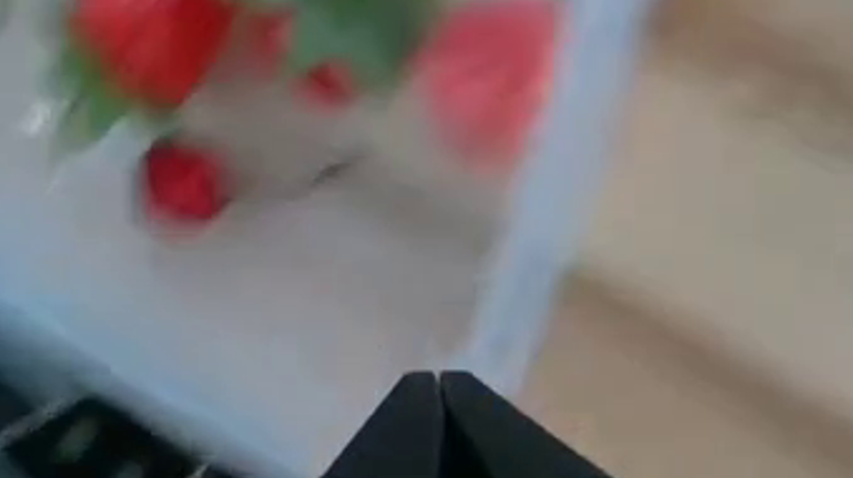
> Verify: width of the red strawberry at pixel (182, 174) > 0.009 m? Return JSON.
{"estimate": true}
